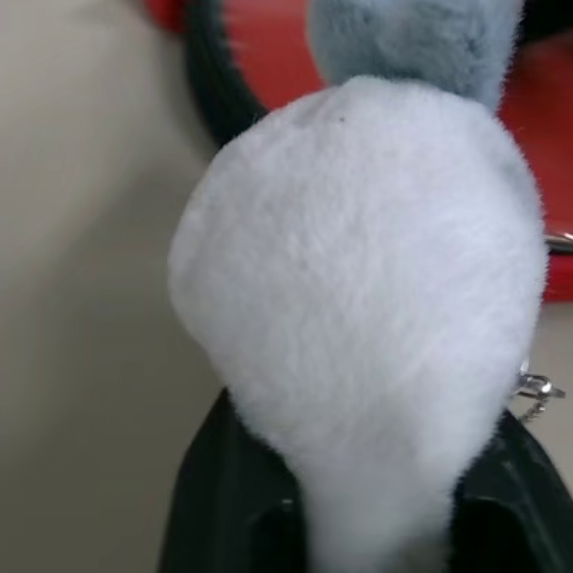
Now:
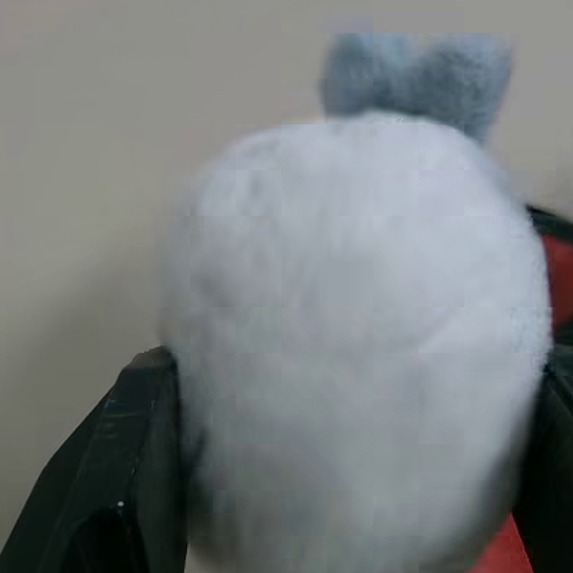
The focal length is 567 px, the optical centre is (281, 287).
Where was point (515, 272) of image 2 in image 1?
moved
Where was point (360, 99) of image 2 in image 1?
moved
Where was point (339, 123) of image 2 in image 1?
moved
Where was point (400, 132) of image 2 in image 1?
moved
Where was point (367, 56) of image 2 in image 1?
moved
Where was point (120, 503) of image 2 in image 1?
on the gripper
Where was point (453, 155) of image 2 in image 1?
moved
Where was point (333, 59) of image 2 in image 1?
moved
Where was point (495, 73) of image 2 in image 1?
moved
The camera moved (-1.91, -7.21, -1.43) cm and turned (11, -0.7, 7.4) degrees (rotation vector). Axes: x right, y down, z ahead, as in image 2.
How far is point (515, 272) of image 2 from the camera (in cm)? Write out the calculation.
Same point in image 1: it moved, so can't triangulate
Depth by eye ~ 7.5 cm
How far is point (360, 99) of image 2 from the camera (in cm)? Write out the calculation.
Same point in image 1: it moved, so can't triangulate
Depth by eye ~ 9.0 cm
